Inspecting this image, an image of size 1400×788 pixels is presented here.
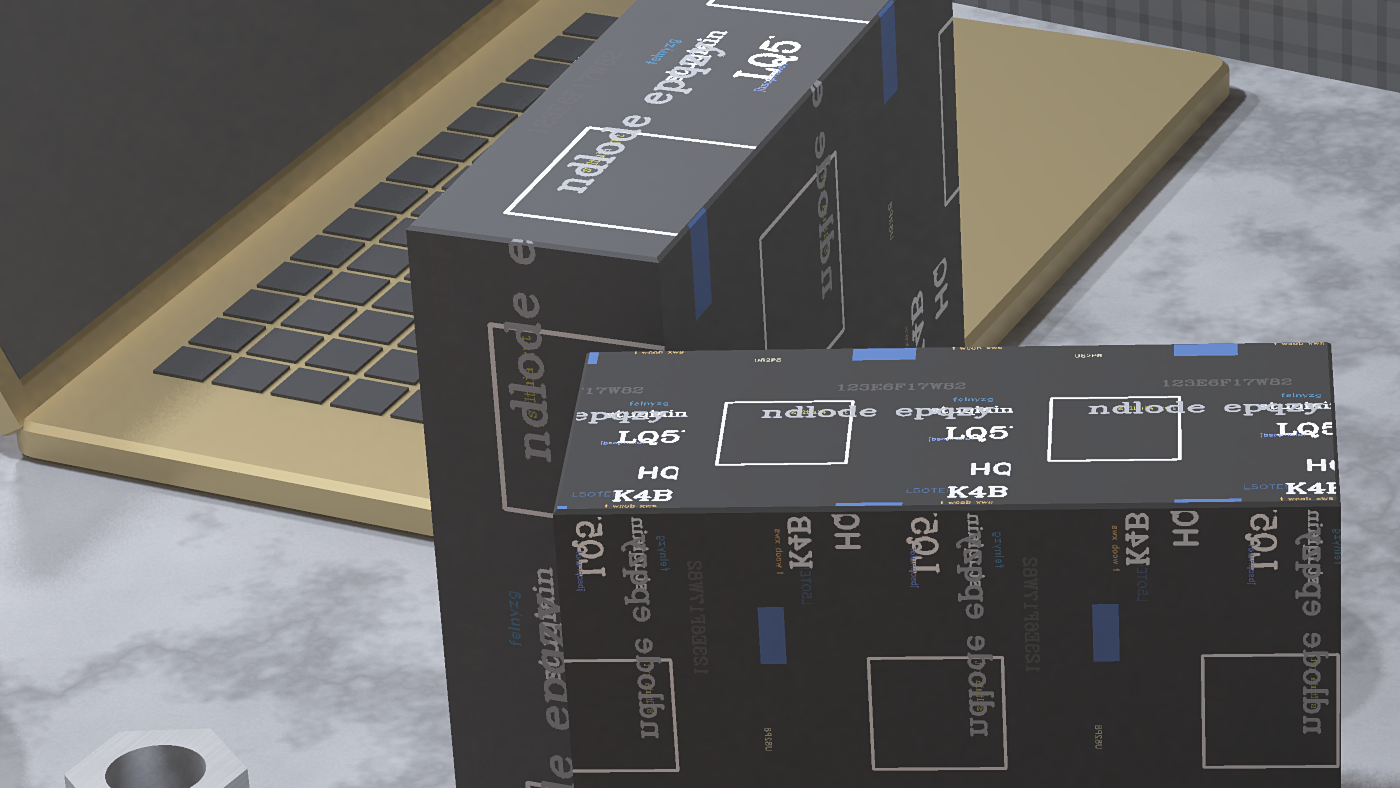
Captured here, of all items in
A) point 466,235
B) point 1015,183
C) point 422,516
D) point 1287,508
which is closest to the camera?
point 1287,508

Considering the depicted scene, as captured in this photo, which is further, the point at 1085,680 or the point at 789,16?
the point at 789,16

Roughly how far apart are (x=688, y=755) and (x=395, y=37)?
646 mm

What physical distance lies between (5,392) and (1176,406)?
0.519m

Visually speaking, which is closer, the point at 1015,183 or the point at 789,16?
the point at 789,16

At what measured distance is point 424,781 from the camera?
130.0 cm

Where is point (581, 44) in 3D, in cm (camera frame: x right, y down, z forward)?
(-3.7, -11.0, 166.1)

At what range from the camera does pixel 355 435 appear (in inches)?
56.62

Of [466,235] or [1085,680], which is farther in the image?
[466,235]

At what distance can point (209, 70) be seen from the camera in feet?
5.115

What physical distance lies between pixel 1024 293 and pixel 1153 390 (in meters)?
0.474

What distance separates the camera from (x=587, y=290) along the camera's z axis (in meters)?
1.081

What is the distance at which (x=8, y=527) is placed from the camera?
4.684ft

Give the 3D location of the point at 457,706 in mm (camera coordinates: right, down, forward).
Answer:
(-52, 67, 1143)

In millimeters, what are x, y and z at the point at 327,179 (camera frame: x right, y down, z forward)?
(-111, -64, 1585)

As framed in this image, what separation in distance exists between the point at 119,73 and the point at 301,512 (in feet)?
0.563

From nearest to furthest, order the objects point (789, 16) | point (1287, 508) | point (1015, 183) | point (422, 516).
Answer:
point (1287, 508) < point (789, 16) < point (422, 516) < point (1015, 183)

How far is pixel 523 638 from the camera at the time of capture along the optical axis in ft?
3.700

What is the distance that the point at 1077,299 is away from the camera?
1.514 m

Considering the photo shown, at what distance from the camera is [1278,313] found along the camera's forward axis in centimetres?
149.9

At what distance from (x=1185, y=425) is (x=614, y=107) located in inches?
7.12

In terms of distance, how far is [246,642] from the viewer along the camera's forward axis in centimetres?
136.6

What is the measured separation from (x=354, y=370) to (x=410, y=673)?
5.81 inches
